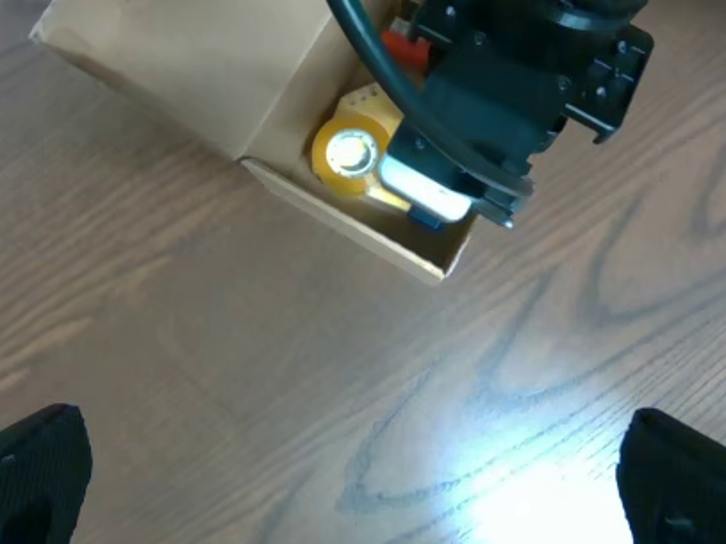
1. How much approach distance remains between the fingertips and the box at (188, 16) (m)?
around 0.309 m
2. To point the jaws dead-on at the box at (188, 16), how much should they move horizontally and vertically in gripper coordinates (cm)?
10.0 cm left; 3.5 cm up
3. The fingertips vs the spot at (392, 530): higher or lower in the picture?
higher
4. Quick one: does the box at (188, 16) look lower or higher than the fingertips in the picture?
higher
